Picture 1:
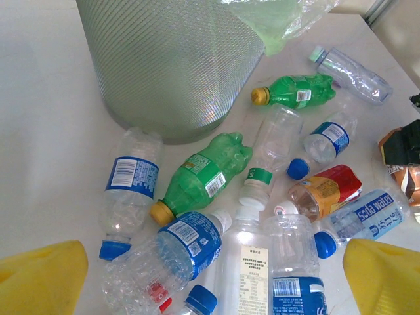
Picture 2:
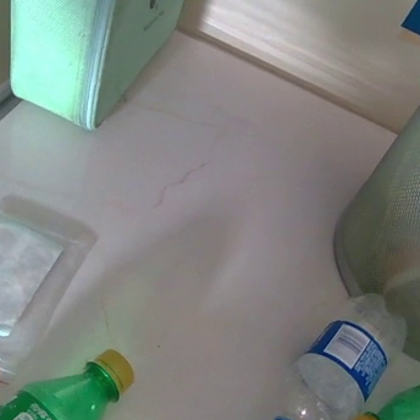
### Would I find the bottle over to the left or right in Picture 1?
left

